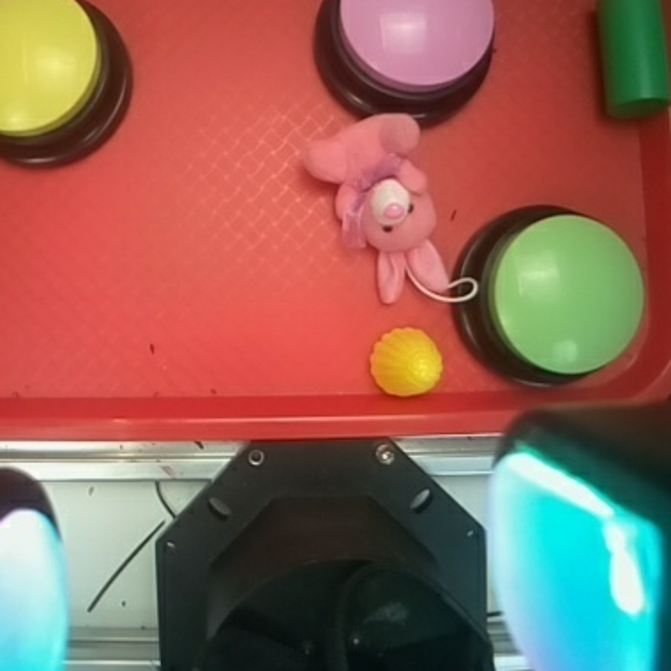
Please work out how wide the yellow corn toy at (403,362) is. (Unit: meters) Looks like 0.037 m.
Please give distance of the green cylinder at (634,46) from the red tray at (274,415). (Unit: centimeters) approx 27.3 cm
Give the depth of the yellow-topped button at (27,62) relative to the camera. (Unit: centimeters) Its depth is about 28.4 cm.
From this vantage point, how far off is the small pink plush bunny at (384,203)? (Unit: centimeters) The small pink plush bunny at (384,203) sits about 28.3 cm away.
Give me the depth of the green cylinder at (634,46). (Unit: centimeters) 29.8 cm, roughly.
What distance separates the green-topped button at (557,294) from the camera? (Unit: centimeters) 27.8 cm, roughly.
